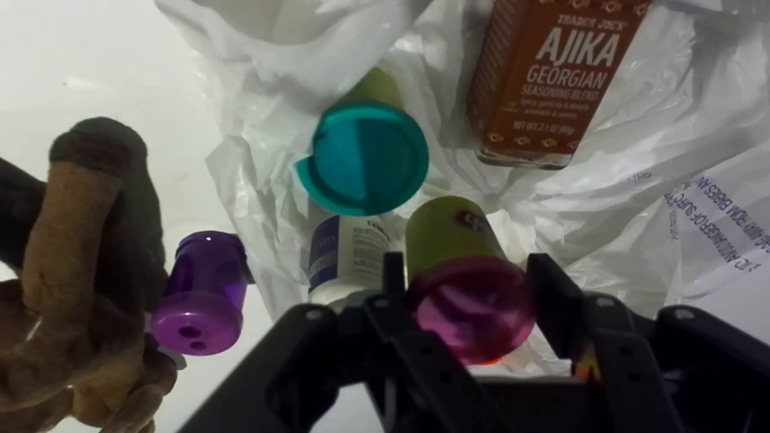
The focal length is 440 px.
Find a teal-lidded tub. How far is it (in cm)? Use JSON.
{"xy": [367, 156], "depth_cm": 16.9}
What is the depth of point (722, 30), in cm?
19.2
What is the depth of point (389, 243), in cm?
25.2
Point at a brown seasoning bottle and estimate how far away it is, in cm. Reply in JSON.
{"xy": [553, 83], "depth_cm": 17.2}
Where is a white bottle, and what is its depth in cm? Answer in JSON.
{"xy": [349, 256], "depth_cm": 22.0}
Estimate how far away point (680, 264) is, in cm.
24.8
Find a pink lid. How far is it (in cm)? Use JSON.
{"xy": [475, 309], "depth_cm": 13.6}
